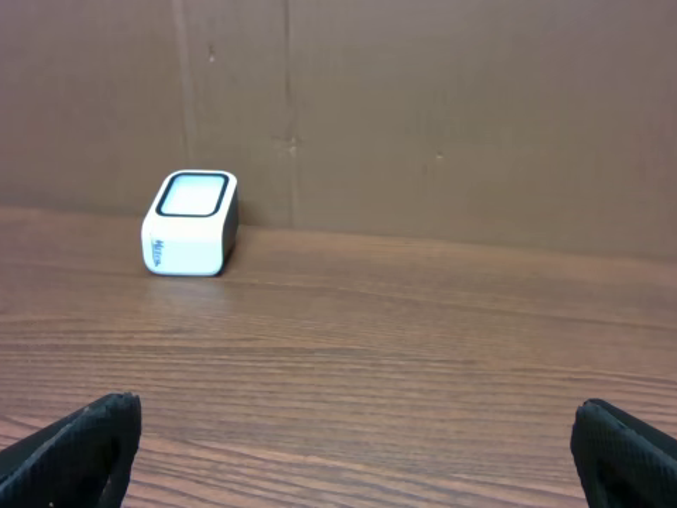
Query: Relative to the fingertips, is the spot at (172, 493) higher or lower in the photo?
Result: Lower
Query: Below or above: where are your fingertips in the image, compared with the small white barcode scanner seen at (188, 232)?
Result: Below
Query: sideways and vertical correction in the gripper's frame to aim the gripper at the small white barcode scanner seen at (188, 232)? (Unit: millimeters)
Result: Left by 183 mm / down by 113 mm
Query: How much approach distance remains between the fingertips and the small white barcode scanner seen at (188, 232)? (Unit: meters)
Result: 0.384 m
